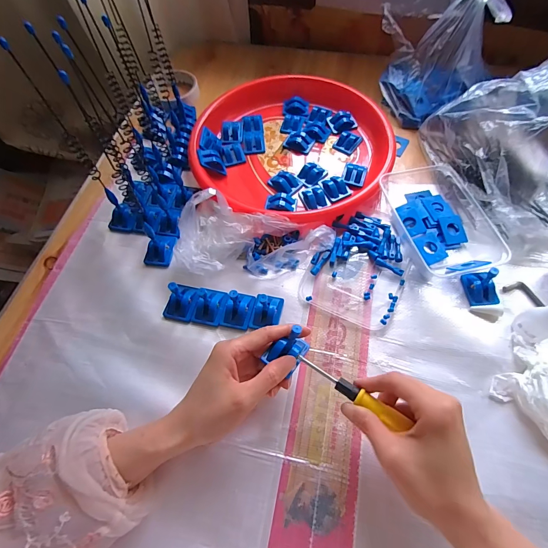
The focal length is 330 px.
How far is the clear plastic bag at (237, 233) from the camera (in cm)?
40.6
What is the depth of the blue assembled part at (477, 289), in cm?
38.5
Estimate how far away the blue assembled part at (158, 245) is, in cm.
41.4
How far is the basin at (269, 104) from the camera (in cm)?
50.0
